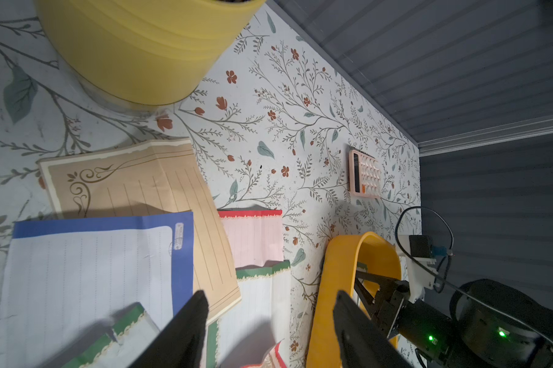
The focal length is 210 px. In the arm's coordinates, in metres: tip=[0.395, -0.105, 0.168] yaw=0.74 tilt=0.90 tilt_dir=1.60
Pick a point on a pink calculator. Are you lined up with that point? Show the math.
Pink calculator: pixel (365, 167)
Spot straight below the gripper: (180, 259)
Offset right in the image ≈ 0.364 m
Offset up in the image ≈ 0.138 m
Image right, in the arm's axes = (cos(yaw), sin(yaw)) = (cos(0.74), sin(0.74)) = (0.738, 0.674)
Image up, in the arm's axes = (-sin(yaw), cos(yaw)) = (-0.674, 0.738)
Move = offset right × image right + offset up × image up = 0.364 × (0.738, 0.674) + 0.138 × (-0.674, 0.738) = (0.176, 0.347) m
Goal = tip + move = (0.395, -0.105) + (0.176, 0.347) = (0.571, 0.242) m
Length of the move = √(0.176² + 0.347²) = 0.389 m
Lined up (within 0.02 m)? 0.389 ≥ 0.02, so no
